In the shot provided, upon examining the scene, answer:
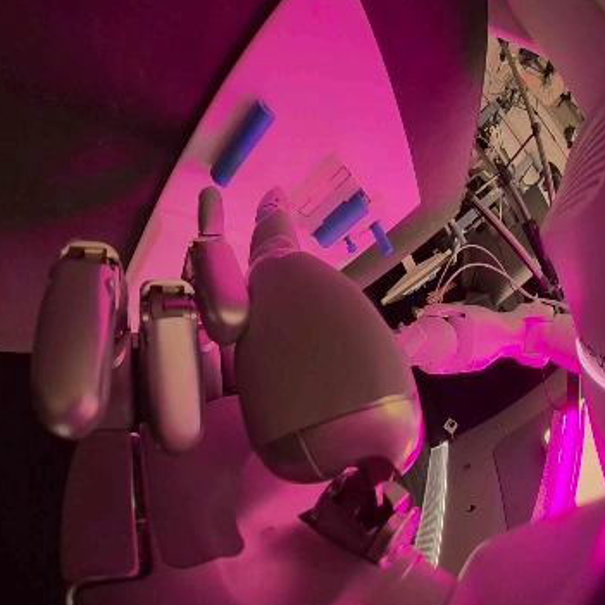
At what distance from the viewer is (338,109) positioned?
0.146 meters

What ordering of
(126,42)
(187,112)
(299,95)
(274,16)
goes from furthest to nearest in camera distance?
(299,95) > (187,112) > (274,16) > (126,42)

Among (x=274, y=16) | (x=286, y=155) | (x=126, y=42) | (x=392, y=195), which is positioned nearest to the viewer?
(x=126, y=42)

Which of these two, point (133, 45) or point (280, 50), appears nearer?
point (133, 45)

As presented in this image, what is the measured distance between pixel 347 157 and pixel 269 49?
0.120 metres

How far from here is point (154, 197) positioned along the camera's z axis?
13.2 cm

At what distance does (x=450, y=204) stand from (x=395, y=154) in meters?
0.419

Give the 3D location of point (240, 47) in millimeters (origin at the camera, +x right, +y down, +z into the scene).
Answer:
(-28, -105, 85)

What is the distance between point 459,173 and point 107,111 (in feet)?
1.755

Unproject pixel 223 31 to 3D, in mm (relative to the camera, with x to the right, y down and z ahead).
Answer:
(-34, -105, 75)

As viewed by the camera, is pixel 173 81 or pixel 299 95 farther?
pixel 299 95

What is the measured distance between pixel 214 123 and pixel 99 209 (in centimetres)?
9.8

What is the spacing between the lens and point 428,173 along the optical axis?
315 mm

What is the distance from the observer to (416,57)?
0.134 metres

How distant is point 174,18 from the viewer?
0.191 feet

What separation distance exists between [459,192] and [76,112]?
674 mm

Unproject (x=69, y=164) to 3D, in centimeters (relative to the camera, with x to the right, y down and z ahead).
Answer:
(-13.4, -6.1, 7.7)

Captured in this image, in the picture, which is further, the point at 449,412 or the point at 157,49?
the point at 449,412

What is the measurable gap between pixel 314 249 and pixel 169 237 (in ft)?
0.627

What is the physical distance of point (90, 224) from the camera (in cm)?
11.7

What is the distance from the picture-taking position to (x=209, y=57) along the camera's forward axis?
8.2 cm

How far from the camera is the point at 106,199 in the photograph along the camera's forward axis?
11.0 centimetres

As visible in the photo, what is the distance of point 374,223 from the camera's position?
0.335 metres
